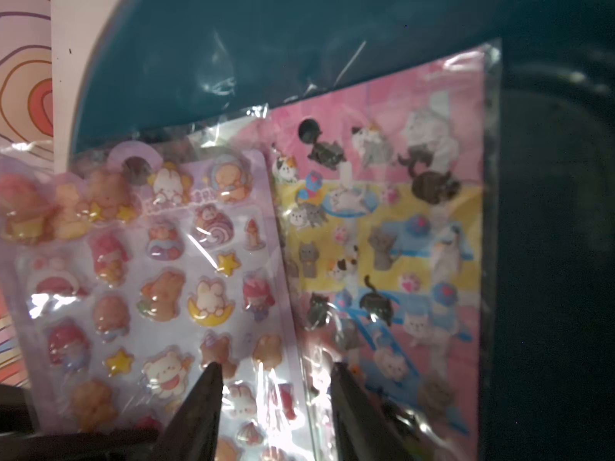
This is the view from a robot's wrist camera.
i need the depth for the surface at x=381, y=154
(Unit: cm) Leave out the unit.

8.6

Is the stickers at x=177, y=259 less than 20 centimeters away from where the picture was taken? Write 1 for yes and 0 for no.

1

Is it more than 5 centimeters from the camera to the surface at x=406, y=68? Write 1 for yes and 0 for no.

1

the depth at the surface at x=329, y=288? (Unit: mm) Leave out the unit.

104

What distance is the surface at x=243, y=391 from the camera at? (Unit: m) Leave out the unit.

0.106

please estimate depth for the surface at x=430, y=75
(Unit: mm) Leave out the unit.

76

